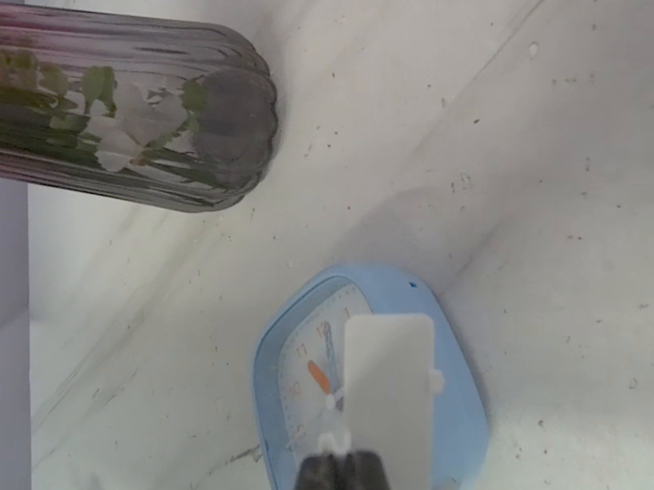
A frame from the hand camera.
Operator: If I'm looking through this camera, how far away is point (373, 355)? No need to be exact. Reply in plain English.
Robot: Seen from the camera, point (373, 355) lies at a depth of 0.10 meters.
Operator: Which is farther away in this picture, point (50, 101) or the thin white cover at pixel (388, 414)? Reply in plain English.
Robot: Between point (50, 101) and the thin white cover at pixel (388, 414), the one lying at greater depth is point (50, 101).
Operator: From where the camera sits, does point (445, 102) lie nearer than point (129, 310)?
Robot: yep
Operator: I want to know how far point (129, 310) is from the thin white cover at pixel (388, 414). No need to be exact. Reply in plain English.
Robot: The direct distance between point (129, 310) and the thin white cover at pixel (388, 414) works out to 0.37 meters.
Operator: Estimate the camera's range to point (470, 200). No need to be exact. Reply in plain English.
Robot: The camera is separated from point (470, 200) by 0.22 meters.
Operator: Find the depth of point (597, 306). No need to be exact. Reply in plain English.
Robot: From where the picture was taken, point (597, 306) is about 0.19 meters away.
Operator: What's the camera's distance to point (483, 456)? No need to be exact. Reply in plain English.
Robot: From the viewpoint of this photo, point (483, 456) is 0.22 meters away.
